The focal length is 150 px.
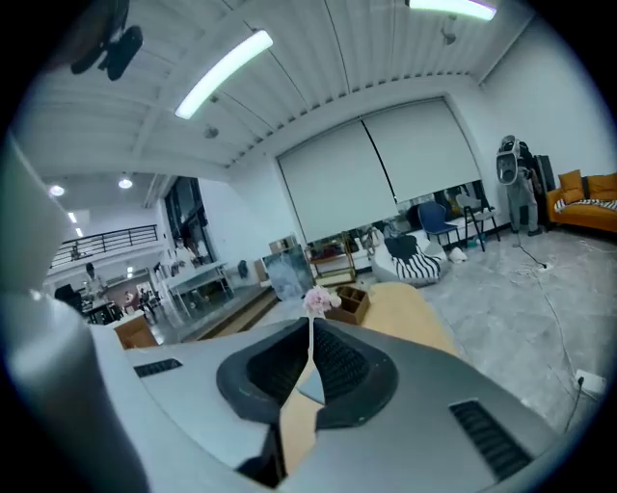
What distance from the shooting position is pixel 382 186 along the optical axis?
215.5cm

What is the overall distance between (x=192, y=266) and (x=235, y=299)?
1423mm

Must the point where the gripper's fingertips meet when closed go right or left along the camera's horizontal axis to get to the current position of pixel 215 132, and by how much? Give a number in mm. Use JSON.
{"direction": "left", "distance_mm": 1221}

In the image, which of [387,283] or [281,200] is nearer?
[387,283]

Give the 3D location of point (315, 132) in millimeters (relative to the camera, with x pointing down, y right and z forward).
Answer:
(-2072, 65, 2212)

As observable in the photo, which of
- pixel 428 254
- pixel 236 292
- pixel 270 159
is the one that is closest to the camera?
pixel 428 254

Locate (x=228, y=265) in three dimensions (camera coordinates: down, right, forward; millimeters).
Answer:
(449, -2047, 3216)

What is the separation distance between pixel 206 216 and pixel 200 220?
2.881 ft

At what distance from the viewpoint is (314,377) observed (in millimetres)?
370

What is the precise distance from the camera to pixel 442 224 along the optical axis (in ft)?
5.550

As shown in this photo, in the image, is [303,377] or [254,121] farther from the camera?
[254,121]

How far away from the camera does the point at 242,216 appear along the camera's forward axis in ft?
9.729

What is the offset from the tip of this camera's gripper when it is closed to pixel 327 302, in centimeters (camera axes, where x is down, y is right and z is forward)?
(17.3, 6.8, 45.4)

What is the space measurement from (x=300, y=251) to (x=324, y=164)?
1638 millimetres

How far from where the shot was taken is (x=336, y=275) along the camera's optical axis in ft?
7.325

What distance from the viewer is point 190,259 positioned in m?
2.669

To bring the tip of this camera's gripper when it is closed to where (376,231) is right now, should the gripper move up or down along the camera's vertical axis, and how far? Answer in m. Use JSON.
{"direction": "up", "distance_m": 0.293}

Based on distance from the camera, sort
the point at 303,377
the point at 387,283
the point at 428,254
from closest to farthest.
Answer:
1. the point at 303,377
2. the point at 387,283
3. the point at 428,254

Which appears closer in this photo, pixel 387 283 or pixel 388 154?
pixel 387 283

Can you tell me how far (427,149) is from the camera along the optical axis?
1.755 metres

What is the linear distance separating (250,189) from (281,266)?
5.890 ft

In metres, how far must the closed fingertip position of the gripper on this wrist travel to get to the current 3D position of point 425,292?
1.613

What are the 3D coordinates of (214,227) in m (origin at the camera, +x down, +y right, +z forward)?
(-0.502, -2.551, 3.347)

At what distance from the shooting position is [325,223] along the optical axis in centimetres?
261.7

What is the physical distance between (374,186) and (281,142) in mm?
1814

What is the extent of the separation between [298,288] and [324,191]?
174.3 cm

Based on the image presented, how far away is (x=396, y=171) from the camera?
202.6cm
